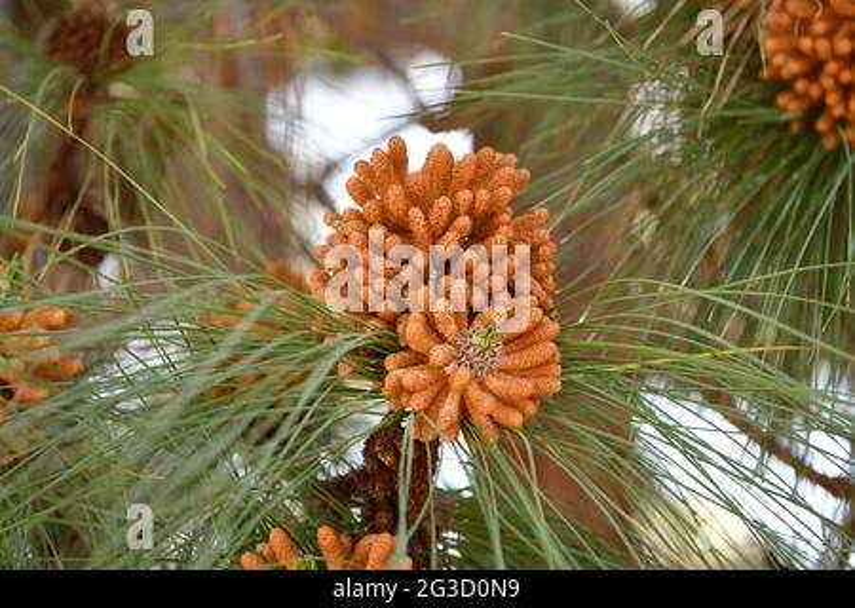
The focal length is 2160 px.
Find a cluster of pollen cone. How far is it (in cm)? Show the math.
Position in the image: (470, 327)
Edges: (398, 137), (496, 437)
Size in pixels = sqrt((496 - 398)**2 + (437 - 137)**2) = 316 px
True size ~ 9.0 cm
Distance = focal length * true size / size in pixels = 2160 * 9.0 / 316 = 61.5 cm
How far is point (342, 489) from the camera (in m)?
0.663
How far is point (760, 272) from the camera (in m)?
0.746
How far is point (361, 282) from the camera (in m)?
0.617
